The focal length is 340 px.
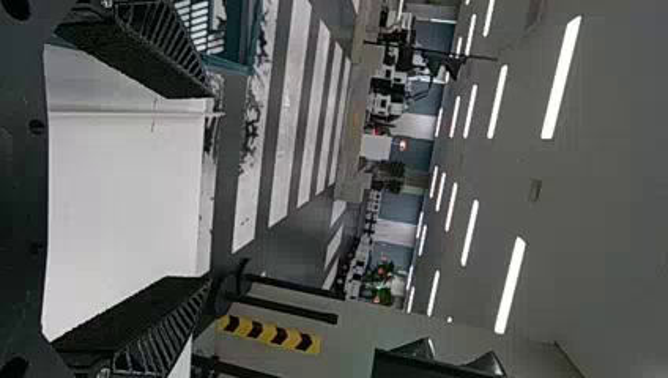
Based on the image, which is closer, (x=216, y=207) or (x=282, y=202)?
(x=216, y=207)

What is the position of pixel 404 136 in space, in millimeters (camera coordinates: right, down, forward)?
(2467, -1811, 12073)

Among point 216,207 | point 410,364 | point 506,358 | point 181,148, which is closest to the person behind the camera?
point 181,148

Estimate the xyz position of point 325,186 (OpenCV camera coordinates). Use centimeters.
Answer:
(-14.9, -1.4, 580.0)

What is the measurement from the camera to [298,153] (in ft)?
12.923

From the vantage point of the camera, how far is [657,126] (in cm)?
218.6

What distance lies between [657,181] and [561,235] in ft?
3.614

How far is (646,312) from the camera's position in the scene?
2.011 metres

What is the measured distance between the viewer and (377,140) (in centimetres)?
884.6

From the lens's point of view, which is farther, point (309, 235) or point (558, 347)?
point (309, 235)

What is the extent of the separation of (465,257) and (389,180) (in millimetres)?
6397

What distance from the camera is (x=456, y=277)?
6815 mm

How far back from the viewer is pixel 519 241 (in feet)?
13.033

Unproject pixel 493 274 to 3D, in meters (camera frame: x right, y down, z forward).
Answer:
(2.202, 1.208, 4.690)

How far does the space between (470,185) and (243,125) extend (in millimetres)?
5730

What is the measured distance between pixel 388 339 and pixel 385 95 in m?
7.299

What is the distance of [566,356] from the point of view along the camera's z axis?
8.817 ft

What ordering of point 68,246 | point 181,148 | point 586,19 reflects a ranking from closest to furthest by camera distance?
point 68,246, point 181,148, point 586,19

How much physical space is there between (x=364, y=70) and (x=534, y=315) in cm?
553.4

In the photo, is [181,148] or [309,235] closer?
[181,148]

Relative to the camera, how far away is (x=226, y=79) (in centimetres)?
212.5

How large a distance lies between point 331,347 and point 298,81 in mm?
2506

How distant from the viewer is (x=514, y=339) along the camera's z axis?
2846 millimetres
